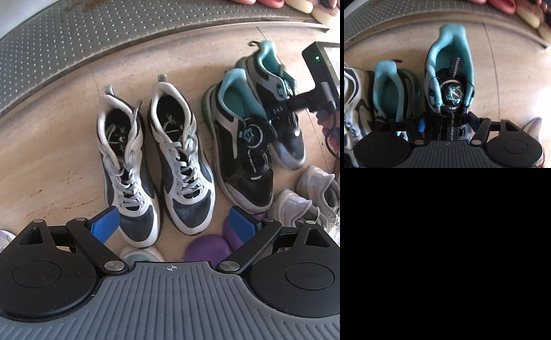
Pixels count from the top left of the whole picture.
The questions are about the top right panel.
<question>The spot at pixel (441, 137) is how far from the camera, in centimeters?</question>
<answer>The camera is 10.7 centimeters from the spot at pixel (441, 137).</answer>
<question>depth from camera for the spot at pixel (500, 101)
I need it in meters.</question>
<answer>Looks like 0.208 meters.</answer>
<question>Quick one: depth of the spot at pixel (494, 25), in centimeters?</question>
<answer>Depth: 24.2 centimeters.</answer>
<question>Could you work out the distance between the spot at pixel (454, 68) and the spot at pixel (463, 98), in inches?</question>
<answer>Estimated: 1.4 inches.</answer>
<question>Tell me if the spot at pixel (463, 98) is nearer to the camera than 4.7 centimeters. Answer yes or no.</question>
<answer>No.</answer>
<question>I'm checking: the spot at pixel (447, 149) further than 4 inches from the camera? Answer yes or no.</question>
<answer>No.</answer>
